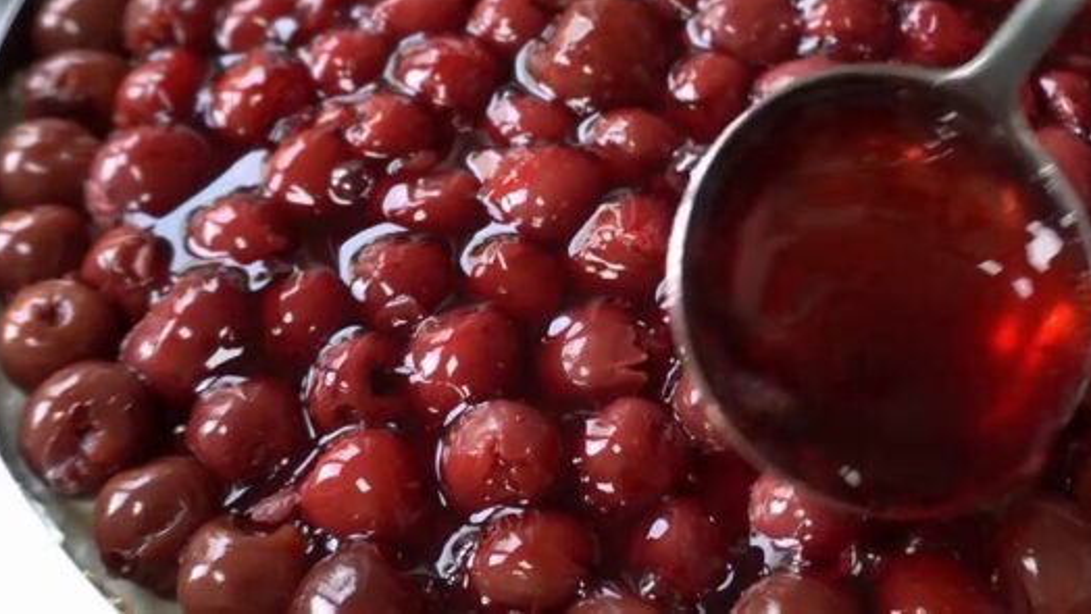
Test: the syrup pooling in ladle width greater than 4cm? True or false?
True.
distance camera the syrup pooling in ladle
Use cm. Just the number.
31.3
